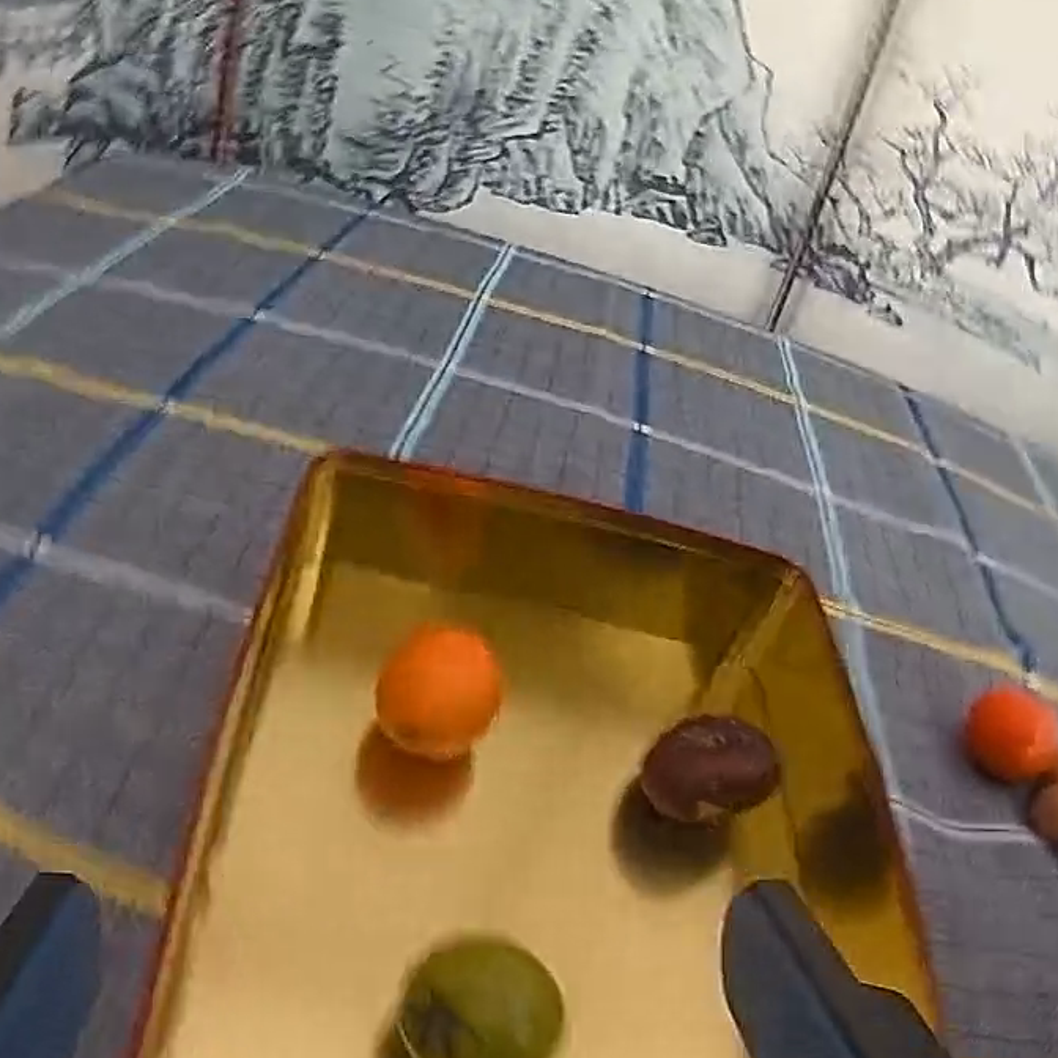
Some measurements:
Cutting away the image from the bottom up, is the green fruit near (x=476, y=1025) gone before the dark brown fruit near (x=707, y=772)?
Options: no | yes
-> yes
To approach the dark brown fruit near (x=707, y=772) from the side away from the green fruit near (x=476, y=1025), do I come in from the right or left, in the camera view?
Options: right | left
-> right
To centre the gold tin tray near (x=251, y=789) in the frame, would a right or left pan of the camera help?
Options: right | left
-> left
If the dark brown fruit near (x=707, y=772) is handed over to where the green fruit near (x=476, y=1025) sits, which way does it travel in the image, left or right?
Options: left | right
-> left
